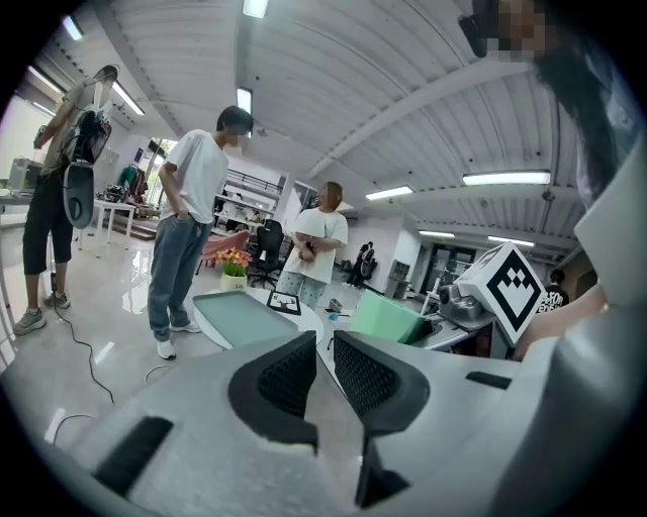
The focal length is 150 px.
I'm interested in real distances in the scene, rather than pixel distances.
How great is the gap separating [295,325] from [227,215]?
3.554 metres

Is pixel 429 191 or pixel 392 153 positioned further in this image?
pixel 429 191

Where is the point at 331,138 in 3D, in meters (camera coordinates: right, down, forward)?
(0.121, -2.129, 2.323)

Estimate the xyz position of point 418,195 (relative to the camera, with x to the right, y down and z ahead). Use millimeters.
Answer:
(2188, -1459, 3098)

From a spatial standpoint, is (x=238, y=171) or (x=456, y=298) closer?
(x=456, y=298)

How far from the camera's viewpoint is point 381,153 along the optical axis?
91.36 inches

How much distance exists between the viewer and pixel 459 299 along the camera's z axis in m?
0.129

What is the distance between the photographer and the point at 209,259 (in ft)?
6.678

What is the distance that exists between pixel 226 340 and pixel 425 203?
4.480 m

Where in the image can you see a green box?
(386, 316)

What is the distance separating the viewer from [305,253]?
1.142m

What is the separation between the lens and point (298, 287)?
1.298 metres

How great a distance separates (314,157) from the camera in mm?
3076

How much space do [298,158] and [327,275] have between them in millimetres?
3332

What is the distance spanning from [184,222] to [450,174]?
350.3 cm

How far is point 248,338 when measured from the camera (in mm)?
370

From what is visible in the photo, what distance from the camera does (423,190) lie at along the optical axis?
9.557 ft

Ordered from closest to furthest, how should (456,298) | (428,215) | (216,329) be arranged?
(456,298) → (216,329) → (428,215)
